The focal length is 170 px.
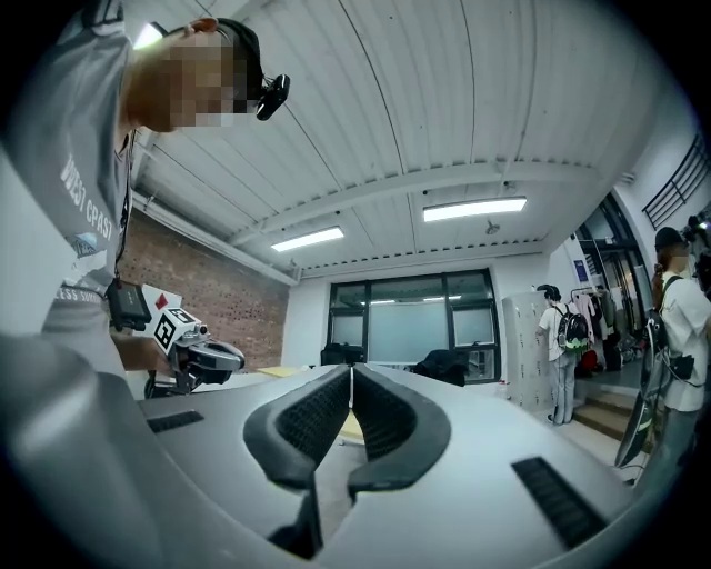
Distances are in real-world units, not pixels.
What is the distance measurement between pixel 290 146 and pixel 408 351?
12.285ft

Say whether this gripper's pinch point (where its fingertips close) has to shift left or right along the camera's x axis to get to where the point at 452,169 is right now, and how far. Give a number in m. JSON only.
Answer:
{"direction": "right", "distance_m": 1.032}

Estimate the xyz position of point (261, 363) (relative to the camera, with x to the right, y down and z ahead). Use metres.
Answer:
(-2.061, 1.850, 3.264)

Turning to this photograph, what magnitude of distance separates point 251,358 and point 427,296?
3974mm

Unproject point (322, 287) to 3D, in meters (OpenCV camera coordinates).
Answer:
(-0.756, 0.143, 4.042)

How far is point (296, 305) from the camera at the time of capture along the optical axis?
415.6 cm

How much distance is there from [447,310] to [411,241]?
156.2 cm

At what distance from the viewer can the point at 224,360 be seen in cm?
24.1

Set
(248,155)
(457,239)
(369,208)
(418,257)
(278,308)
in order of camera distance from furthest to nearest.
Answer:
(278,308) > (418,257) > (457,239) > (369,208) > (248,155)

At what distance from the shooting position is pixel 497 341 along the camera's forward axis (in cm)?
251.3

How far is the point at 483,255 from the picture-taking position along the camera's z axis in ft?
9.025

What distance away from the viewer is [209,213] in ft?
7.051

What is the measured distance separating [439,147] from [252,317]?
4.150 metres

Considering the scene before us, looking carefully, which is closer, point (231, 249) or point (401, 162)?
point (401, 162)

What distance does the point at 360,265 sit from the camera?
372.1 centimetres

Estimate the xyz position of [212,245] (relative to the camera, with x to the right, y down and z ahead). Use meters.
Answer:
(-2.377, -0.614, 2.311)

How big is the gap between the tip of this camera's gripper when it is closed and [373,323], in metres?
3.675

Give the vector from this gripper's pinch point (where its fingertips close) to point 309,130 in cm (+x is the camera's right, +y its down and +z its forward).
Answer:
(-39.5, -142.3, 108.7)

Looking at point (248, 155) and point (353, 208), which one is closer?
point (248, 155)

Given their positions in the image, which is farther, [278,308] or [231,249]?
[278,308]

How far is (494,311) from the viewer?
8.759ft

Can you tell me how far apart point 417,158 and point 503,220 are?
1851 mm

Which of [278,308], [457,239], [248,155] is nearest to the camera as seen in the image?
[248,155]

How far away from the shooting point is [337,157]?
1473 mm

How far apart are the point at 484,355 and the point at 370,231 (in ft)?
10.524

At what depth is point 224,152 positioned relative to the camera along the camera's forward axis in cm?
126.8

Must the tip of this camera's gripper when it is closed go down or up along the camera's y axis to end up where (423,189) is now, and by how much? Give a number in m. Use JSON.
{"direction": "up", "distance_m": 1.018}
